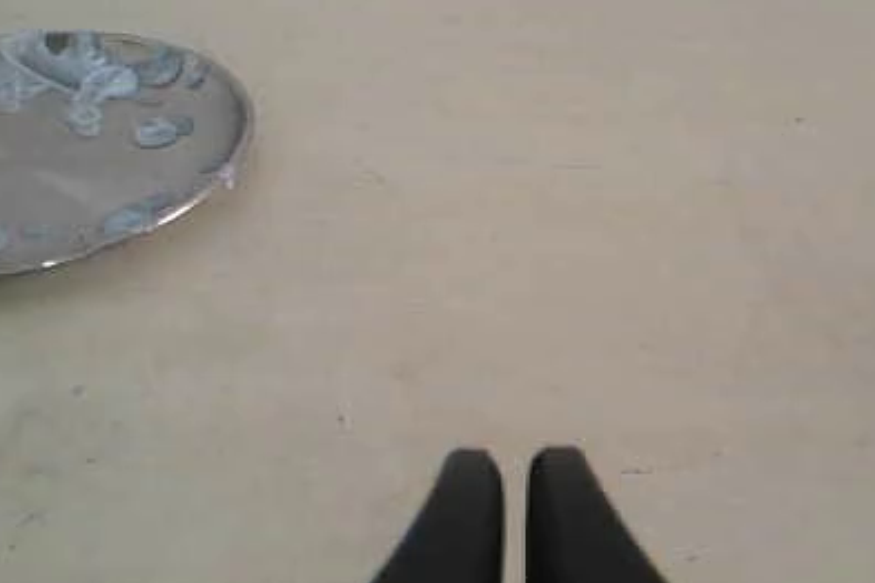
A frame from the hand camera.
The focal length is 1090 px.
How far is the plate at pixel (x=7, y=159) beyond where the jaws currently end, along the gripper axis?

Something like 14.2 inches.

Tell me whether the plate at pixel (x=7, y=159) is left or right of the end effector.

Left, that's it.

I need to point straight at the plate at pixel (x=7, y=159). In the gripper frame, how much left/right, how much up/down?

It's 8.7 inches to the left and 2.6 inches down in the gripper's frame.

